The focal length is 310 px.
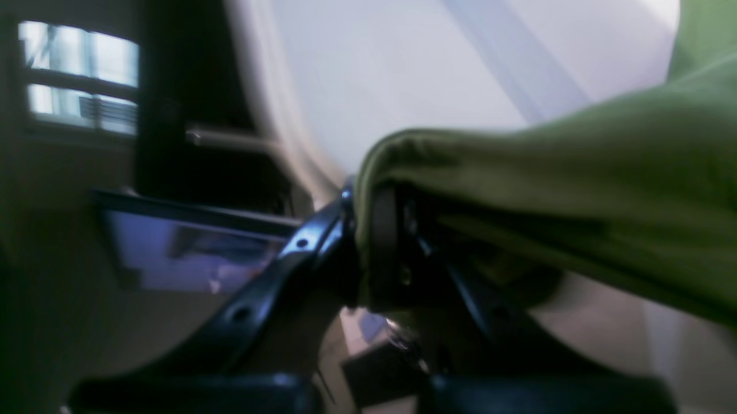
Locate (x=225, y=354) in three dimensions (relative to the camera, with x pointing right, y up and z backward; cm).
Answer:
(-2.6, -2.5, -5.3)

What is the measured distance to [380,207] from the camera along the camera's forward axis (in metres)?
0.097

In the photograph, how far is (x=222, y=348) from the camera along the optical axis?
0.178 feet

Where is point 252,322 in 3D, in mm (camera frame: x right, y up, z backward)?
(-23, -22, -60)

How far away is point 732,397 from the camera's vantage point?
12.68 inches

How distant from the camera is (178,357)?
5.3 centimetres

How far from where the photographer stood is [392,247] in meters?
0.094

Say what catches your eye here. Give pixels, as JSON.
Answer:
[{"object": "t-shirt", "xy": [576, 185]}, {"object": "table", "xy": [403, 69]}]

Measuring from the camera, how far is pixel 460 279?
0.071m

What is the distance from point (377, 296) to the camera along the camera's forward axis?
0.095 metres

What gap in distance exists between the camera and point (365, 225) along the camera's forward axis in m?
0.096
